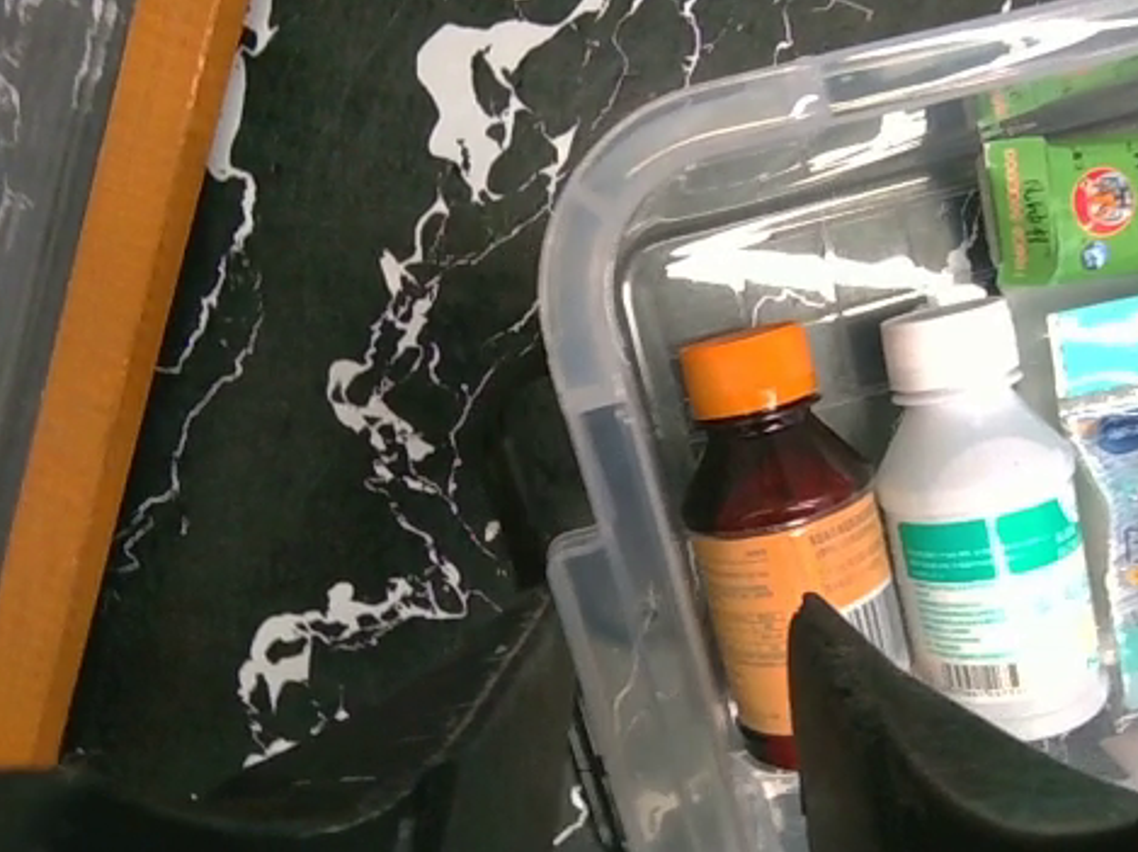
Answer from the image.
> Which way must the camera pan, left or right, for the lid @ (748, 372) to arrive at the middle of the frame?
Right.
> If something struck the lid on its left as seen in the photo, would the lid move toward the edge or the middle of the frame?
The edge.
